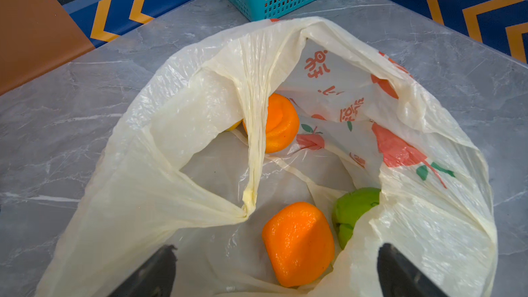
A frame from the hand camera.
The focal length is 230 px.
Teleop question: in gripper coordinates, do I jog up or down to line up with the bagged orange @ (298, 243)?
down
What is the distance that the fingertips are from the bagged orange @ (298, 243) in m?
0.136 meters
